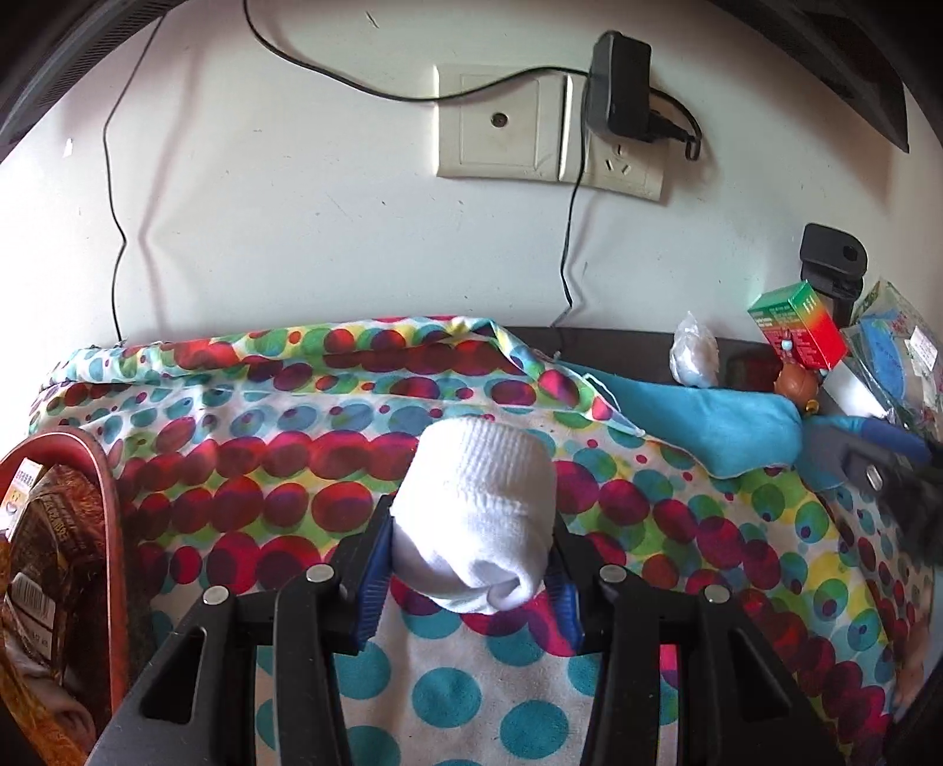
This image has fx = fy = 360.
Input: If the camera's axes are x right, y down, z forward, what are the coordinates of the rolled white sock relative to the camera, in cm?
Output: (0.3, 2.2, 7.6)
